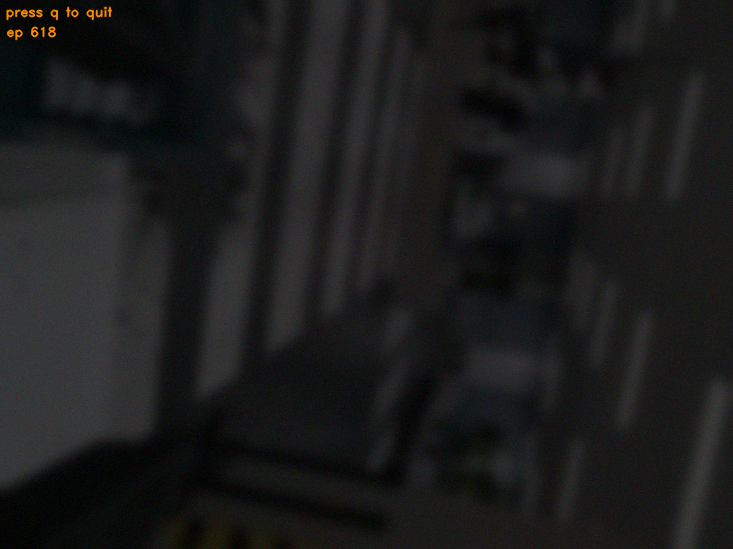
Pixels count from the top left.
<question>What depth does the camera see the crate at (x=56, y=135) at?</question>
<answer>0.38 m.</answer>
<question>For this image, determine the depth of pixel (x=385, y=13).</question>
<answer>4.42 m.</answer>
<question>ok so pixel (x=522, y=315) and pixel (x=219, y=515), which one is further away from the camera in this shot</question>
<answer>Pixel (x=522, y=315).</answer>
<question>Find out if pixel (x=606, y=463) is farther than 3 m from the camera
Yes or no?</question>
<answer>Yes.</answer>
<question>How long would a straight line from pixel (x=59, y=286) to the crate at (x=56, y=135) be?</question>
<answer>0.30 m.</answer>
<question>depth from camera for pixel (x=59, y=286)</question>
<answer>0.64 m.</answer>
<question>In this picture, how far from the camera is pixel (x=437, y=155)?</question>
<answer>7.02 m.</answer>
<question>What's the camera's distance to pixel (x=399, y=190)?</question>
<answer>6.13 m.</answer>
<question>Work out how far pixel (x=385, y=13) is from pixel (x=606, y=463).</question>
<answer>5.13 m.</answer>
